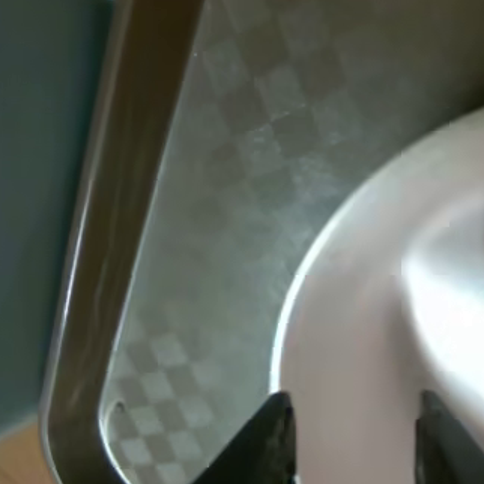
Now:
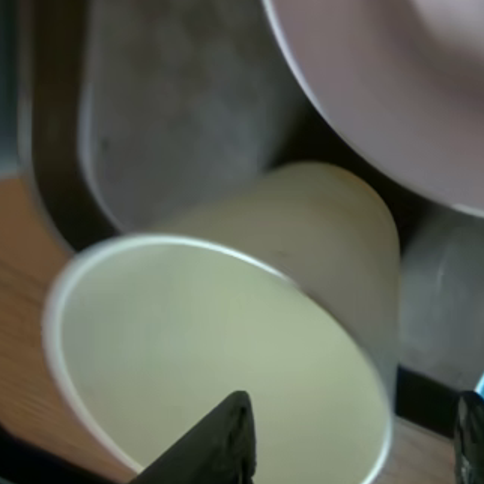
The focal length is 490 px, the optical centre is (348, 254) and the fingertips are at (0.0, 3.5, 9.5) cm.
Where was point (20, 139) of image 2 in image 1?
[43, 404]
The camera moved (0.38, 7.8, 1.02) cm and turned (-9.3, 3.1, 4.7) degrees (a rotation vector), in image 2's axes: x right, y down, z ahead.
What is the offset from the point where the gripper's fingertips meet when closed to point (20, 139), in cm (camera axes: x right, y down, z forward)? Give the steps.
Same point in image 1: (43, 404)
Lens distortion: small
Corrected for the turn = (43, 404) rotated by (9.3, -3.1, -4.7) degrees = (28, 349)
Parallax in y = 349 - 139 = 210 px
Pixels from centre = 349 - 254 = 95 px
Depth = (focal length * move down - pixels from centre * move ahead) / parallax = (490 * 7.8 - 95 * 1.02) / 210 = (3822 - 96.9) / 210 = 3725.1 / 210 = 17.7 cm
Right of the camera: about -12.0 cm
Down from the camera: about -4.2 cm
Offset = (right, down, depth) - fingertips = (-12.0, -4.2, 17.7) - (0.0, 3.5, 9.5) = (-12.0, -7.7, 8.2) cm
Between the fingers? no
